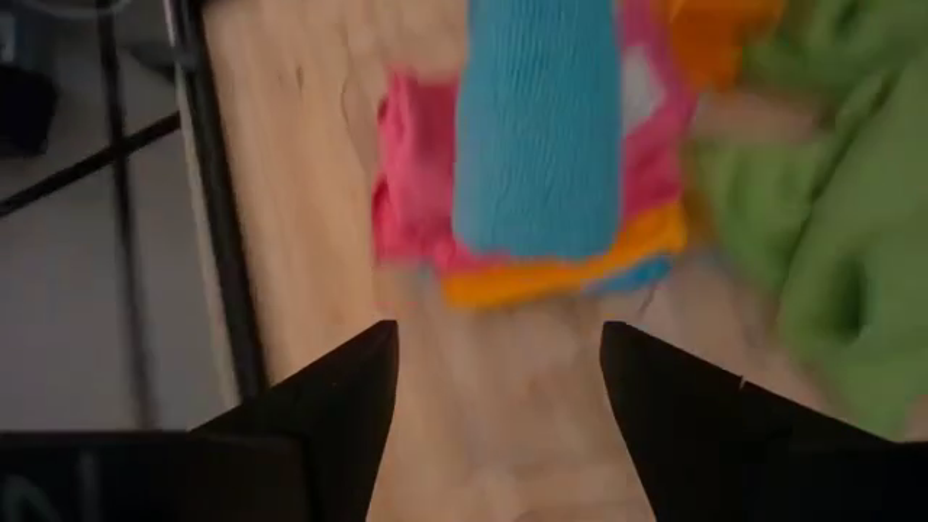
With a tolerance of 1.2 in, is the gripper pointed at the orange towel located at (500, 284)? No.
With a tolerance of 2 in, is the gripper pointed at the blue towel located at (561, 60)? No.
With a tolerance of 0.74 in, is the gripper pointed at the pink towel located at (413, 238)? No.
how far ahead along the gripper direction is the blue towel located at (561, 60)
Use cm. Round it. Estimated 6 cm.
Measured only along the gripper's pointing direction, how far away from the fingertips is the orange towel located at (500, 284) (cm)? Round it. Roughly 15 cm ahead of the tips.
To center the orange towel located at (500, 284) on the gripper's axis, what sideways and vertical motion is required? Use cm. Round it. It's 1 cm to the right and 5 cm down in the gripper's frame.
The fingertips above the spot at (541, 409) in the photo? Yes.
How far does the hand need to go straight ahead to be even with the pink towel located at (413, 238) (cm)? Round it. Approx. 14 cm.
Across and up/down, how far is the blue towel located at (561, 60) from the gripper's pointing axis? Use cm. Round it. To line the gripper up with the blue towel located at (561, 60) in its own frame, it should move 2 cm to the right and 7 cm up.
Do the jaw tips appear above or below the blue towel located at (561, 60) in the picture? In the picture, the jaw tips are below the blue towel located at (561, 60).
